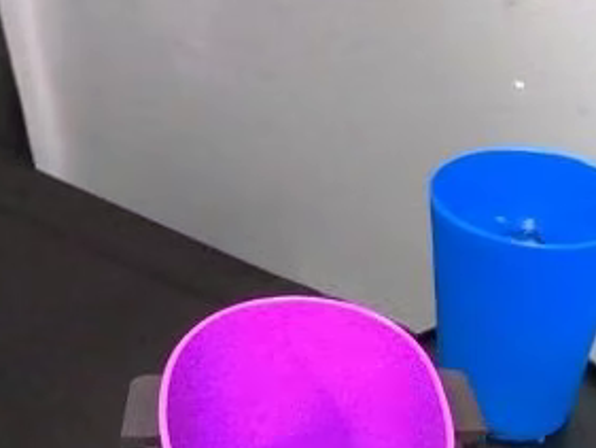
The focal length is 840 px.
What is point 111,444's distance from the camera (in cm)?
40.9

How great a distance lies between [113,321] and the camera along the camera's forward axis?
488 mm

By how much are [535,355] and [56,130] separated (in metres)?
0.942

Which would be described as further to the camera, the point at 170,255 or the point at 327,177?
the point at 327,177

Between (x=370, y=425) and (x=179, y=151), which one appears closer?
(x=370, y=425)

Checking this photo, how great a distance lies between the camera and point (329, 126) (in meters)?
0.831

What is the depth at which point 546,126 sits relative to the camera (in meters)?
0.702

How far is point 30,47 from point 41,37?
0.022 m

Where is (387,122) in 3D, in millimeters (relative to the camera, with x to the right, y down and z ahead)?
(83, -97, 790)

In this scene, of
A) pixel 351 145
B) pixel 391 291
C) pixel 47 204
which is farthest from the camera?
pixel 391 291

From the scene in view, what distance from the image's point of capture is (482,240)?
0.803 feet

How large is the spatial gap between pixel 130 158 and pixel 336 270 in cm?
30.7

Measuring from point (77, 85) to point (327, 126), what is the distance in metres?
0.377

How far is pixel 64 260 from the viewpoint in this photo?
21.29 inches

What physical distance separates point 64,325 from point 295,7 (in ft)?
1.401

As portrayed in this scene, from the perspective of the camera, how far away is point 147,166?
1.024 m

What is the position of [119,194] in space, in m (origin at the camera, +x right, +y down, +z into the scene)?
(-0.233, -0.039, 1.081)

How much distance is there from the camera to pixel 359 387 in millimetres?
170

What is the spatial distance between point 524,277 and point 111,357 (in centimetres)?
27.8

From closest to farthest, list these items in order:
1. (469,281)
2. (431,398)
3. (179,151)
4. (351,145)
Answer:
(431,398) < (469,281) < (351,145) < (179,151)

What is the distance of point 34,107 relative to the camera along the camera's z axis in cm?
108.2

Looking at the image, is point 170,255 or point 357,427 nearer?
point 357,427

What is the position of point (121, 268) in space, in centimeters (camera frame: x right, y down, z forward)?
(-11.3, 2.8, 53.5)
